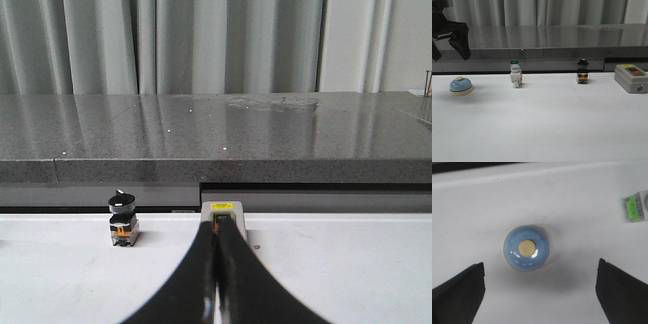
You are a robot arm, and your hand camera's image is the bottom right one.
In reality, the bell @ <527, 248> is 2.3 in wide.
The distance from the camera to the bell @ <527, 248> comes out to 7.8 in.
